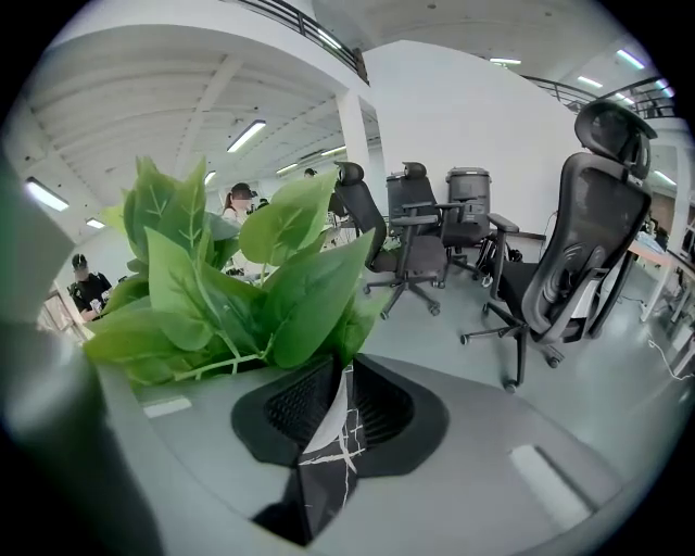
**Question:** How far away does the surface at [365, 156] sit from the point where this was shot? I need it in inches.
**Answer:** about 79.9 in

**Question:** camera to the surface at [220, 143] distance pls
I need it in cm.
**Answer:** about 234.7 cm

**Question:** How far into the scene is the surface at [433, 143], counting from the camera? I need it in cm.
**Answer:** about 205.5 cm

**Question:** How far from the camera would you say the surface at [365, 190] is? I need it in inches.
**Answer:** about 49.2 in

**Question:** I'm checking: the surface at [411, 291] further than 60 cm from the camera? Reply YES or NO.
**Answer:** YES

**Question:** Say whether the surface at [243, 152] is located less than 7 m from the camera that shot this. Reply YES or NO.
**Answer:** YES

